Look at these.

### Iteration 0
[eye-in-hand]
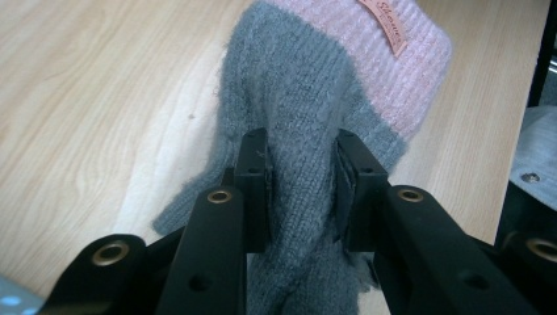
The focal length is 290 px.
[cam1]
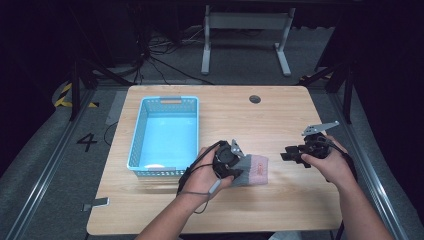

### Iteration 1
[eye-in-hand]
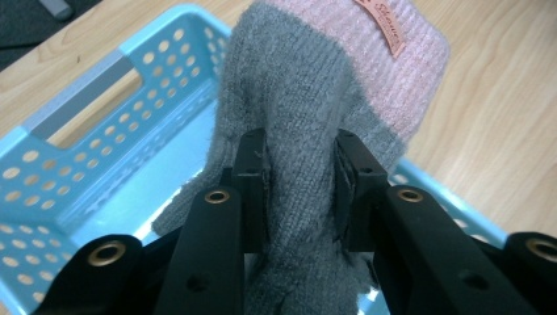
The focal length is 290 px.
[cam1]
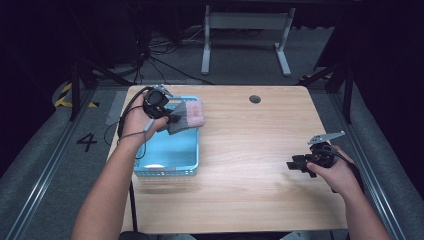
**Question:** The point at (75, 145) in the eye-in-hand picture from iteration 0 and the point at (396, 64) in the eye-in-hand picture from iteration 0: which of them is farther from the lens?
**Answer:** point at (75, 145) in the eye-in-hand picture from iteration 0

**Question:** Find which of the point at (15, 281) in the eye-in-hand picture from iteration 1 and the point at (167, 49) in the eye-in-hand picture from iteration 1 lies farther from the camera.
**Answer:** point at (167, 49) in the eye-in-hand picture from iteration 1

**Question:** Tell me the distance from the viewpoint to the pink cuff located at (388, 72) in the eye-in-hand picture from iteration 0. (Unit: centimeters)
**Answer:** 12.0

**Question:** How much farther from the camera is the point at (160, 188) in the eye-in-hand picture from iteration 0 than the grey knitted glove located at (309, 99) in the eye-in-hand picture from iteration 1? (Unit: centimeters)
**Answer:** 10.4

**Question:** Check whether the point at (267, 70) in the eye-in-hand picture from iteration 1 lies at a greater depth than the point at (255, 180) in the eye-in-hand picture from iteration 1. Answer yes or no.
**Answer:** yes

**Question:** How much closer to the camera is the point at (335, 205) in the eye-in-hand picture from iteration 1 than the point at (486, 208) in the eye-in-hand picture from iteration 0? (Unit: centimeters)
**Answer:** 10.5

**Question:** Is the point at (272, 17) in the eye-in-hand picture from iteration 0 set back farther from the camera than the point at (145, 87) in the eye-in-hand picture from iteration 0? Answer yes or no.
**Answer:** no

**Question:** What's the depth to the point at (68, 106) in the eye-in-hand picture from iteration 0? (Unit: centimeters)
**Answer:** 21.7

